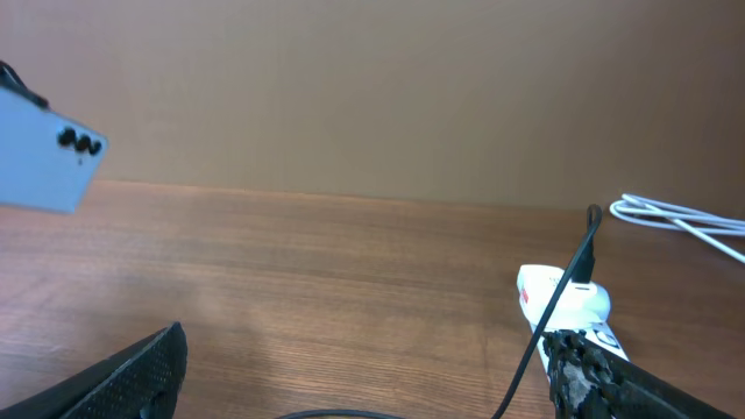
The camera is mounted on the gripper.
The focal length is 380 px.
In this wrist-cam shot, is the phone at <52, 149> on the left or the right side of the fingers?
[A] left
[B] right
[A]
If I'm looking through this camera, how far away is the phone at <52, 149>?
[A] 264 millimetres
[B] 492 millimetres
[A]
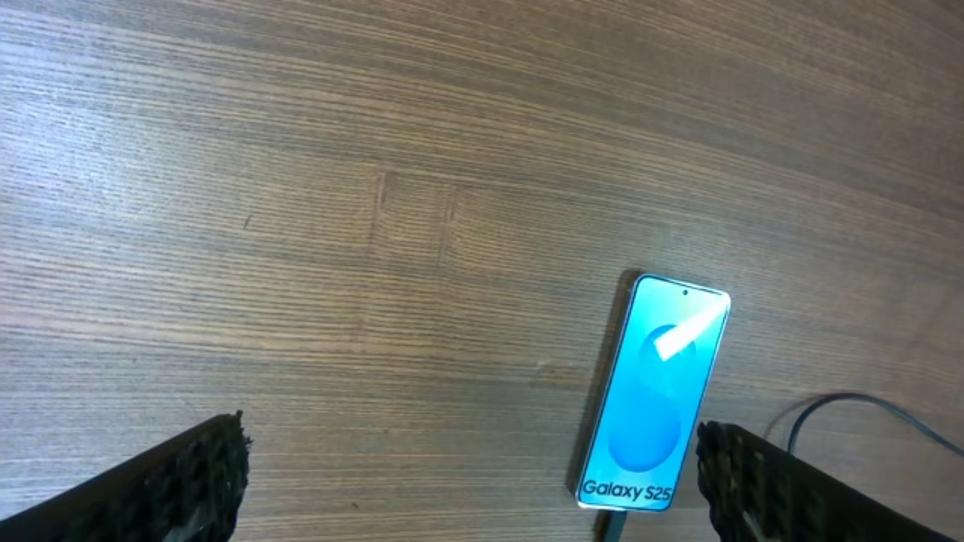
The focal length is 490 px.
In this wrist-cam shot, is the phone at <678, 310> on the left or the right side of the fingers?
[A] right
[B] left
[A]
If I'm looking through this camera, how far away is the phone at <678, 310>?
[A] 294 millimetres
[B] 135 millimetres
[A]
